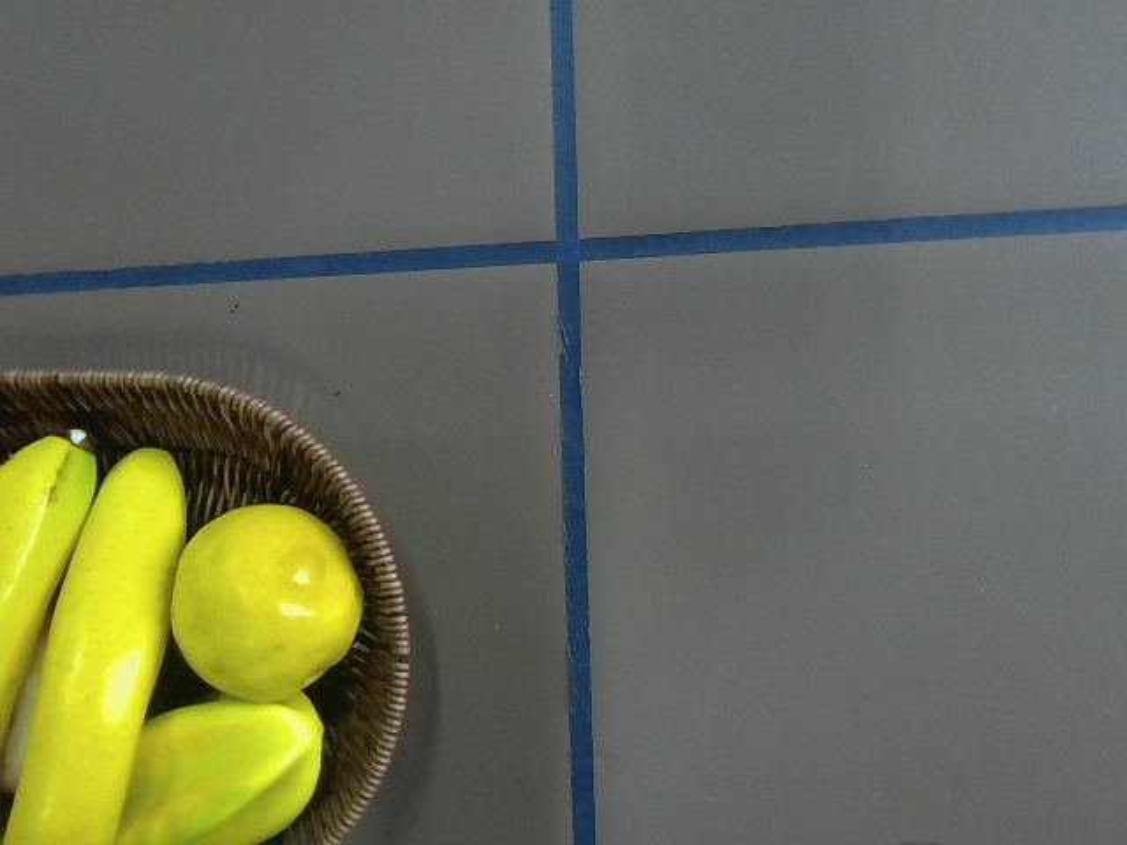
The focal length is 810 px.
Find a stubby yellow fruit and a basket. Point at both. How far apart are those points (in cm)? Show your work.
Stubby yellow fruit: pixel (268, 597), depth ≈ 30.6 cm
Basket: pixel (240, 453), depth ≈ 36.8 cm
Offset across the image ≈ 6.3 cm
Depth offset = 36.8 - 30.6 = 6.2 cm
Straight-line distance = √(offset across the image² + depth offset²) = √(6.3² + 6.2²) = 8.8 cm
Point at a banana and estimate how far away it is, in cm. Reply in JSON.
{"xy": [108, 638], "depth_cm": 30.1}
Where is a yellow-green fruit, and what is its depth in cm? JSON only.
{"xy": [229, 766], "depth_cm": 31.5}
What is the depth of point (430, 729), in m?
0.37
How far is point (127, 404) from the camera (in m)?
0.36
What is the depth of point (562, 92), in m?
0.37
